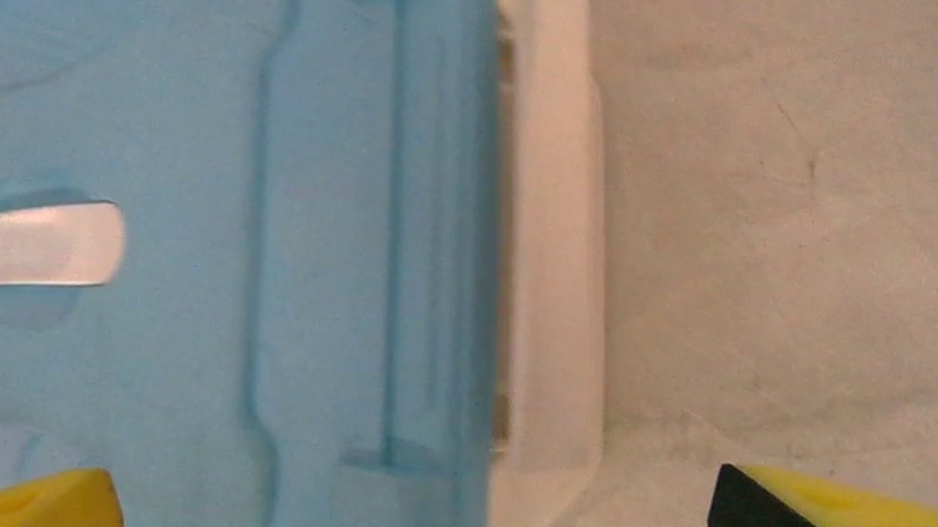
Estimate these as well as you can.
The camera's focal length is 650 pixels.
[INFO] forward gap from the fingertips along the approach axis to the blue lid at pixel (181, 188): 3.8 inches
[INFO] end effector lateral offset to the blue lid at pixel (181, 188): left by 2.4 inches
